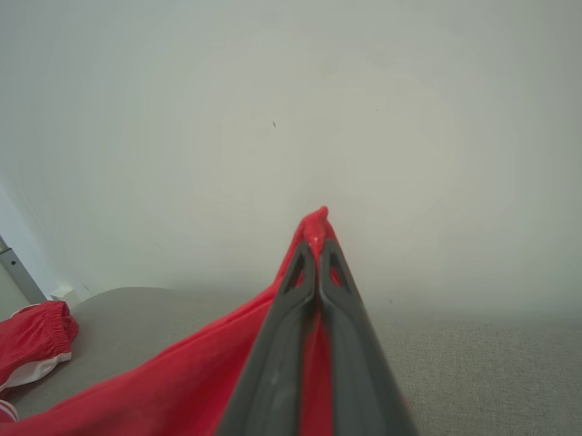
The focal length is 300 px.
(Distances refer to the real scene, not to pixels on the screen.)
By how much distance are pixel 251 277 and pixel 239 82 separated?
364mm

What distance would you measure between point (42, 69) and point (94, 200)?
27.8 centimetres

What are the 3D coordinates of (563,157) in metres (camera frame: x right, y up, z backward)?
(0.326, 0.073, -0.314)

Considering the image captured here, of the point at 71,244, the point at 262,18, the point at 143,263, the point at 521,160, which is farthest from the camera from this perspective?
the point at 71,244

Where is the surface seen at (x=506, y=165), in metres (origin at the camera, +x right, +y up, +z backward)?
(0.273, 0.067, -0.345)

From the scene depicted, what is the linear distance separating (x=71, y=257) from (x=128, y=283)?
0.204m

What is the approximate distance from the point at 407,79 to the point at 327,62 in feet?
0.354

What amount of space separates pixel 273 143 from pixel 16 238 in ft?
3.156

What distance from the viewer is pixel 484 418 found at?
23.7cm

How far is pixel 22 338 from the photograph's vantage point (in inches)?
15.85

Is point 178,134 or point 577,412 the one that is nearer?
point 577,412

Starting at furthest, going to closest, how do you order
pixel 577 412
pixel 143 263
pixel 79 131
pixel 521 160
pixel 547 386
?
1. pixel 143 263
2. pixel 79 131
3. pixel 521 160
4. pixel 547 386
5. pixel 577 412

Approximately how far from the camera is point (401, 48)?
34.4 cm

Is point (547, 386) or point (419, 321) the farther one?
point (419, 321)

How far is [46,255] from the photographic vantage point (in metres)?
0.933

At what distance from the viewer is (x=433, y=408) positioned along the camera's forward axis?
255 mm

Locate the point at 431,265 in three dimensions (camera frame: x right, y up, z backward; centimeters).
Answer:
(22.2, -7.6, -44.8)

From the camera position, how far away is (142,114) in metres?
0.559

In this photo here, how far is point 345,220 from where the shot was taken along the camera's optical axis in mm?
478

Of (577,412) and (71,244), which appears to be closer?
(577,412)

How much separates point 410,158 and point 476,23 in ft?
0.550

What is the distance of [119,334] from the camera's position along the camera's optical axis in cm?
43.9

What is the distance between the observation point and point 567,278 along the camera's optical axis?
1.207ft
